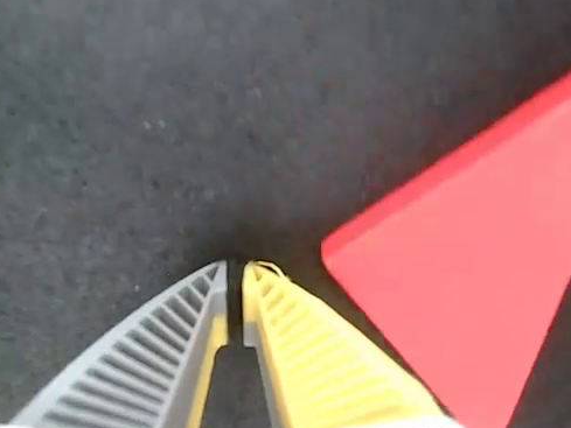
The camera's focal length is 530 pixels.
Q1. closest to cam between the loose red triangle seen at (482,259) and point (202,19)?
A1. It looks like point (202,19) is nearer.

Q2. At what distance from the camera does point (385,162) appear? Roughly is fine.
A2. Its depth is about 6 inches.

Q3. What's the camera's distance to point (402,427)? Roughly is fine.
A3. Looks like 3 inches.

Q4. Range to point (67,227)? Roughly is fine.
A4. 6 inches or so.

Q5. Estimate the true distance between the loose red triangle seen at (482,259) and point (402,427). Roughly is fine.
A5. The distance is about 3 inches.

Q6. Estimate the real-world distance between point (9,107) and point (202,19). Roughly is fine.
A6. approx 2 inches

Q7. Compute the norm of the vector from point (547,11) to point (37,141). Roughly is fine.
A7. roughly 5 inches

